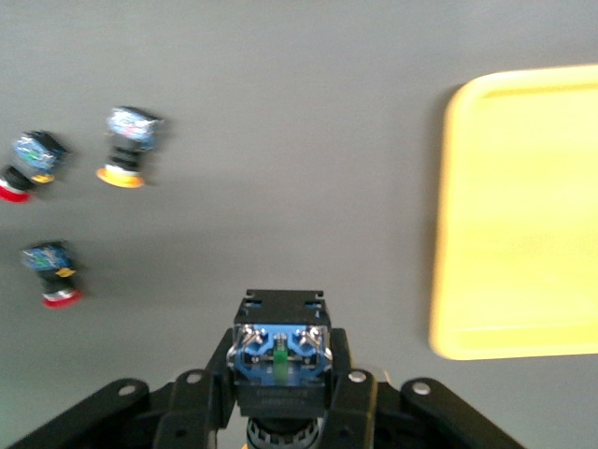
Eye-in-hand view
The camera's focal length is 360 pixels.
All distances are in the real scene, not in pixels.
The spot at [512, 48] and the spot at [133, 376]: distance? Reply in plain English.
Measured point to point, the spot at [512, 48] and the spot at [133, 376] are 23.9 in apart.
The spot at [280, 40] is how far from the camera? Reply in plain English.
The estimated depth of the spot at [280, 40] from the camera is 13.7 in.
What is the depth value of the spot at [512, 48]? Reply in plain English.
The distance between the lens and the spot at [512, 48] is 13.5 in.
